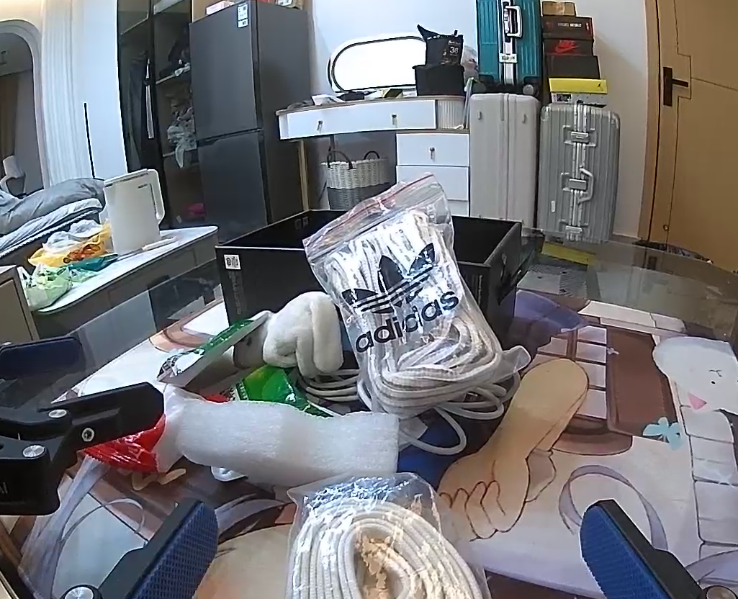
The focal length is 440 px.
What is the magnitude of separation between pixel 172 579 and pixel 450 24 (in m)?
2.504

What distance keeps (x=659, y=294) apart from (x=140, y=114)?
3.164 metres

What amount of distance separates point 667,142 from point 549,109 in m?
0.780

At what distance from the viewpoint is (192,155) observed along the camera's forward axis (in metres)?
2.567

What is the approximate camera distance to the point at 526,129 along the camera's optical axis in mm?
1713

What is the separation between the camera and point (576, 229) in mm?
1750

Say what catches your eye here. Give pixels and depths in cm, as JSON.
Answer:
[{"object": "box", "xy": [263, 255], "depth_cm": 26.2}, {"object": "mat", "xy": [703, 430], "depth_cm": 18.4}]

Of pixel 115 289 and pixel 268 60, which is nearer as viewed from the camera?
pixel 115 289

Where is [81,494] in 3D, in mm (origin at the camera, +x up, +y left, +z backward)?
(-88, 146, -170)

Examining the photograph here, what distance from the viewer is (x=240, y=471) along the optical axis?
15.8 cm

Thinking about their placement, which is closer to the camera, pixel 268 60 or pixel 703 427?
pixel 703 427

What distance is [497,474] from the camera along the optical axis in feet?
0.575

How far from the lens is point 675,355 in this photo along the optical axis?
26.2 cm

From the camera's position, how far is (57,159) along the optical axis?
287.4 cm

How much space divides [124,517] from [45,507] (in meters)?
0.076

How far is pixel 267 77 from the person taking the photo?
2.164 meters

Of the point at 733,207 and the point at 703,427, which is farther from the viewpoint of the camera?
the point at 733,207

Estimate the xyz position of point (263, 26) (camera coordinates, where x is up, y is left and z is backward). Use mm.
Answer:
(1515, 588, -2038)
